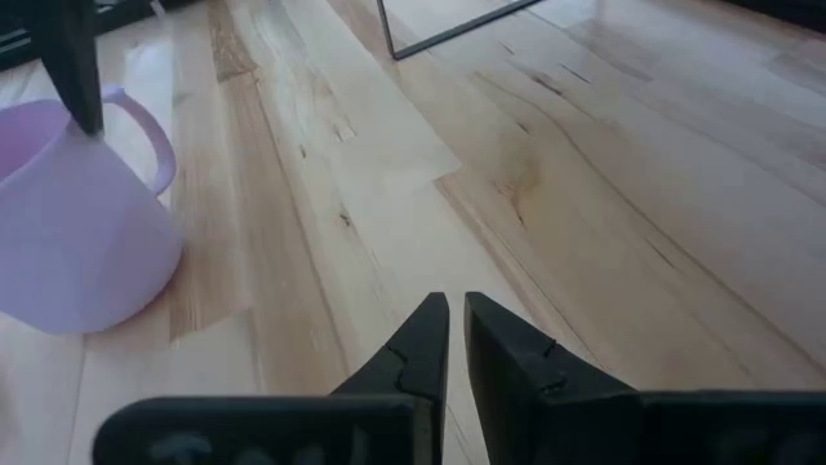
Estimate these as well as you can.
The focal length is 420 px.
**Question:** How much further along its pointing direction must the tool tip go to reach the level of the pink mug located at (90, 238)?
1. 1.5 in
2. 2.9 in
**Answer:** 2

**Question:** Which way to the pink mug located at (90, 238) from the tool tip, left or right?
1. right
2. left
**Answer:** 2

